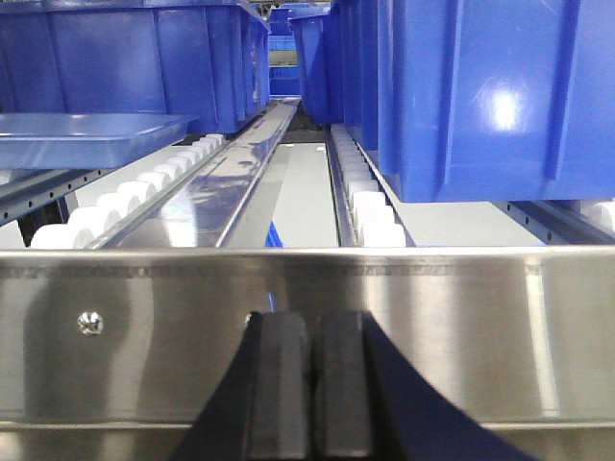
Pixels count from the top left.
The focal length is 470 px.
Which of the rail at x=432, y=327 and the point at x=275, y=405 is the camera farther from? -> The rail at x=432, y=327
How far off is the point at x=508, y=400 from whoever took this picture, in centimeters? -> Approx. 18.8 centimeters
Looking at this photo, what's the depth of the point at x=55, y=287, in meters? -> Approx. 0.178 meters
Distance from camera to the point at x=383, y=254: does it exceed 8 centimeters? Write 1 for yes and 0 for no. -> 1
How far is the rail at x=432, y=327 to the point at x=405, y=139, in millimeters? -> Approx. 138 millimeters
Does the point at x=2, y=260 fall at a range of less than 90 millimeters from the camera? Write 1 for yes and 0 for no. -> 0
